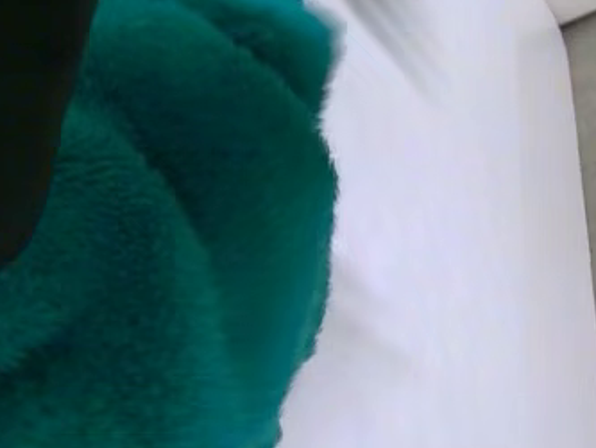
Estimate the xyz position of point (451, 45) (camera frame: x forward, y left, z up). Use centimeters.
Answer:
(51.4, -11.4, 13.2)

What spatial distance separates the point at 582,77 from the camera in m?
0.808

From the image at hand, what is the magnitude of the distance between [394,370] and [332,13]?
0.192m

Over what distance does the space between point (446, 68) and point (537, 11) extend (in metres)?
0.360

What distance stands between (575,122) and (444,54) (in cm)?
34.8

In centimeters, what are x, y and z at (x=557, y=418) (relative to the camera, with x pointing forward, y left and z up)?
(49.2, -18.8, -14.2)

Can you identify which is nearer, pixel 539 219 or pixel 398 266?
pixel 398 266

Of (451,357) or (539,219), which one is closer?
(451,357)

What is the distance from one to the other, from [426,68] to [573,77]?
434mm

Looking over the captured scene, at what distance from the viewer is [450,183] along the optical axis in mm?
446

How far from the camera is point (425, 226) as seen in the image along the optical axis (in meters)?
0.402

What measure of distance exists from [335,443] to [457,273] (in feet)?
0.554

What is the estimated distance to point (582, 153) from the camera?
0.752 m

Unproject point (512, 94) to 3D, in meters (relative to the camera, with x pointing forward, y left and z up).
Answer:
(0.606, -0.190, 0.115)

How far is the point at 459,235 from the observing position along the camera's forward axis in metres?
0.437

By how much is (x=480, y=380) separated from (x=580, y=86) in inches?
20.66

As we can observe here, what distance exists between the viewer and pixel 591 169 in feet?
2.406

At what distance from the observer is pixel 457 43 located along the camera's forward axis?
0.527 metres

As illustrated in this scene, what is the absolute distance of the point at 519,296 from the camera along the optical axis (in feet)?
1.622

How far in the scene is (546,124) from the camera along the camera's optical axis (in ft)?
2.223
